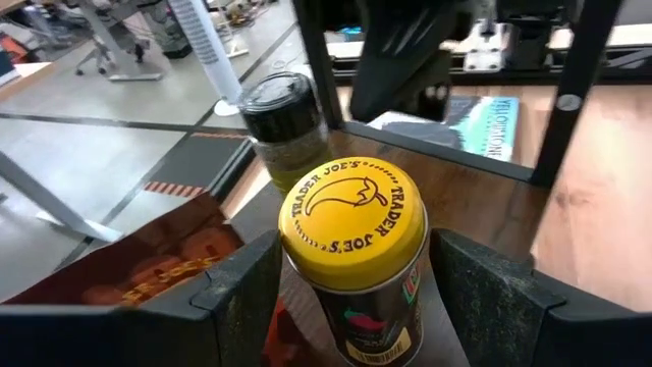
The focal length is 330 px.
### Which is closer to the end-of-arm tool, the yellow-lidded jar seen at [355, 226] or the black-lidded jar seen at [283, 115]?
The yellow-lidded jar.

### can u tell if the reddish-brown packet seen at [153, 259] is left or right of gripper
Left.

### If I'm looking through this camera, how far away is the reddish-brown packet seen at [153, 259]?
4.4 in.

